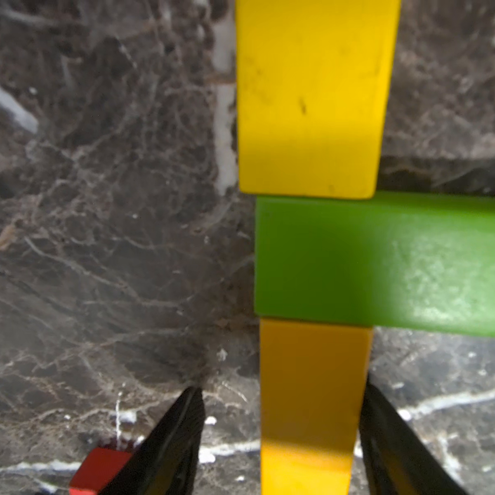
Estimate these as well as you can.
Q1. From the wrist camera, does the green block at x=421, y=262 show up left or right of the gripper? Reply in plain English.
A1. To center on the green block at x=421, y=262, the arm must translate right.

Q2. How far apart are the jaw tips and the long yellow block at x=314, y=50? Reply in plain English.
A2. Distance from the claw tips to the long yellow block at x=314, y=50 is estimated at 94 millimeters.

